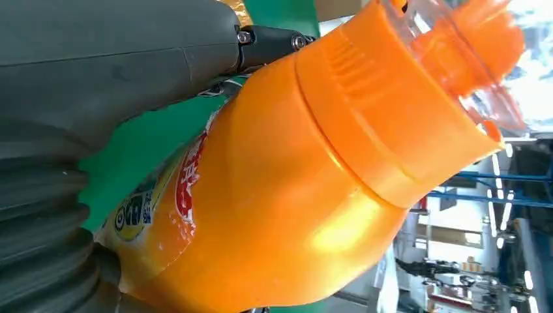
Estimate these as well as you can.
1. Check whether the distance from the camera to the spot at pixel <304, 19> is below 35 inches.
Yes
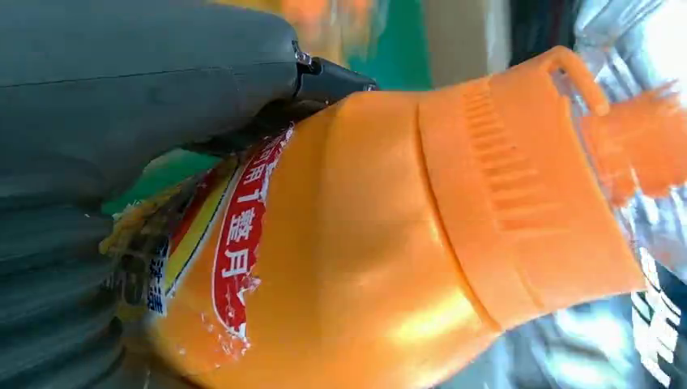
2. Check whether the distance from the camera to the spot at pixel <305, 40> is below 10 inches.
No
